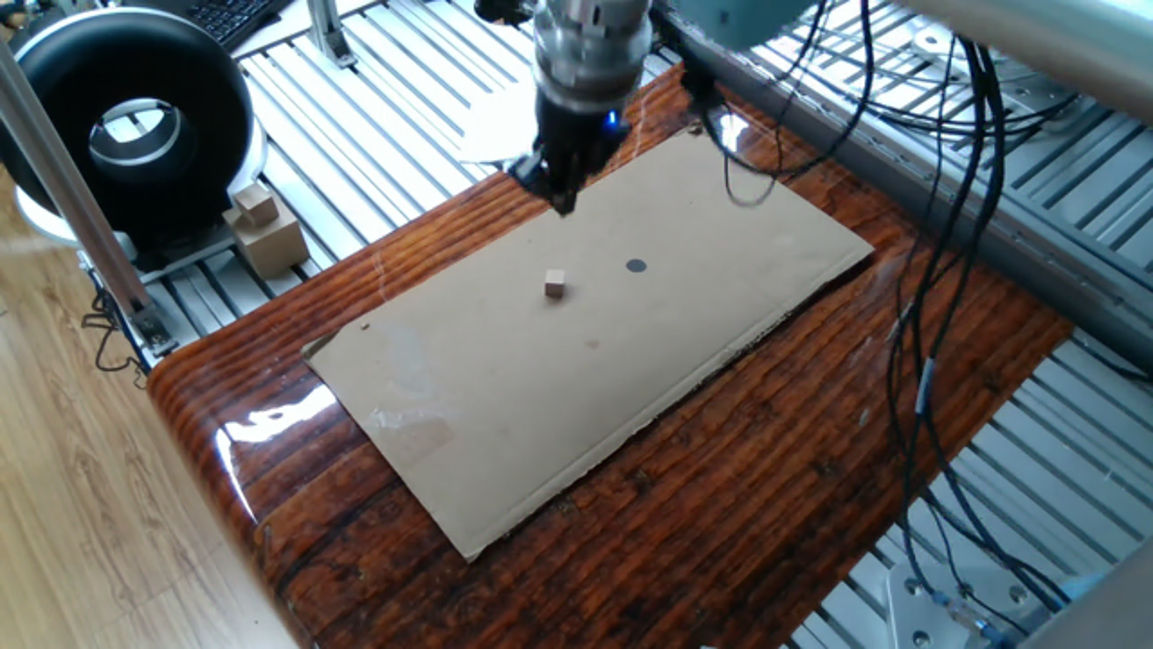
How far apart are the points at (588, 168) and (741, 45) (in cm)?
28.8
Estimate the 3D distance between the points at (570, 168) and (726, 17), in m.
0.29
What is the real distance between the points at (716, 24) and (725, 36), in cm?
1.0
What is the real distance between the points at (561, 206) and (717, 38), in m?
0.34
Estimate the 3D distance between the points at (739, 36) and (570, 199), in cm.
33.5
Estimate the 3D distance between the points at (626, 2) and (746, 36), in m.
0.14
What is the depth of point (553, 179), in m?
0.75
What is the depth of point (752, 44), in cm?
46.5
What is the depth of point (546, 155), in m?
0.69
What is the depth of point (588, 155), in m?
0.73
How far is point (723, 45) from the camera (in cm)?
45.7
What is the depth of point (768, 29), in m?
0.46
